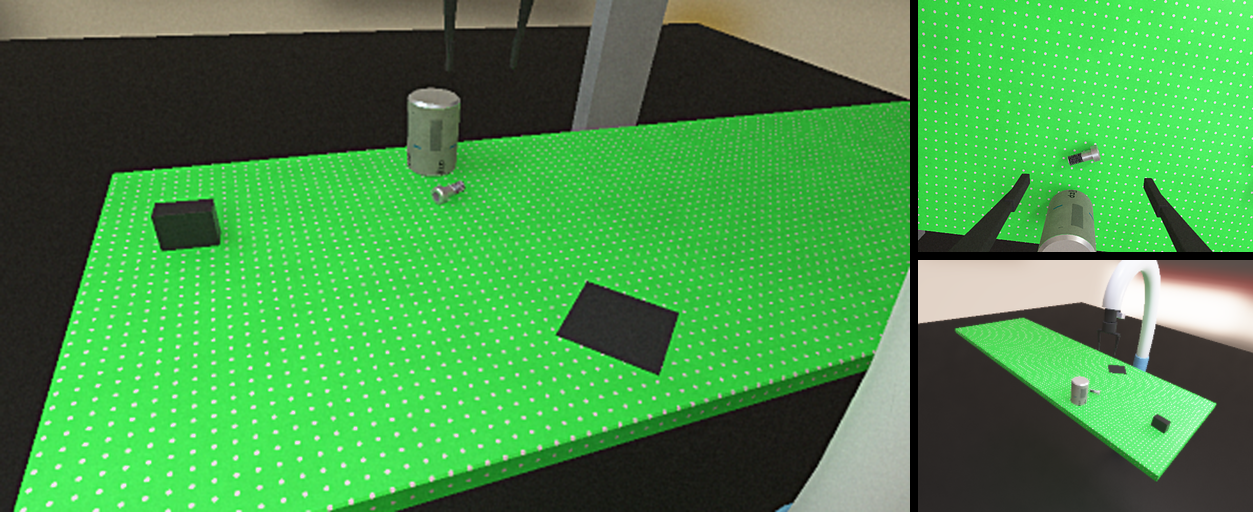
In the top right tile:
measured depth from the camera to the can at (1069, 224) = 0.28 metres.
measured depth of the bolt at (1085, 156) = 0.33 metres.
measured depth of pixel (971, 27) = 0.31 metres.
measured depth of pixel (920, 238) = 1.36 metres.
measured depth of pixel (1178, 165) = 0.36 metres.
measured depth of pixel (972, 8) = 0.30 metres.
